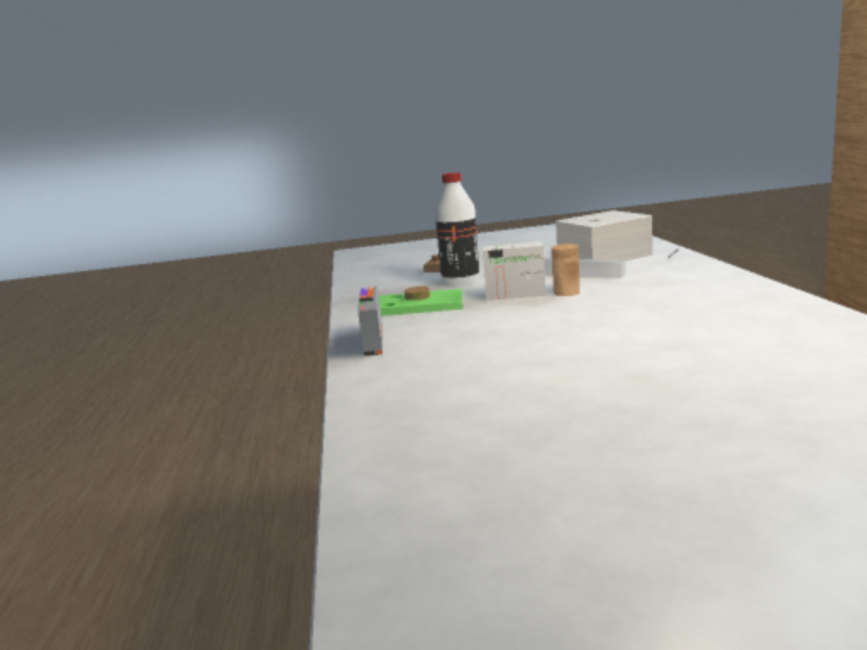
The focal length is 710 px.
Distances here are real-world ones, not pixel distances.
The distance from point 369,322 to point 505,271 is 10.4 inches.
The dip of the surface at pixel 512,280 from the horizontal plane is 90 deg.
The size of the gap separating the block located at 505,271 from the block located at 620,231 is 5.7 inches.
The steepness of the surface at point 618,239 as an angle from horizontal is 90 deg.
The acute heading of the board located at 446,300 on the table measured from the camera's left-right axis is 2 deg.
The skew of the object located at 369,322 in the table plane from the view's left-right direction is 86 deg.
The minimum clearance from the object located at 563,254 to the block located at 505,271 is 0.4 inches.
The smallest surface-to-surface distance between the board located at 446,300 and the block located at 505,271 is 1.4 inches.
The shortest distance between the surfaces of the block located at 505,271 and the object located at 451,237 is 2.7 inches.
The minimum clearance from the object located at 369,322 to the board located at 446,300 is 2.2 inches.
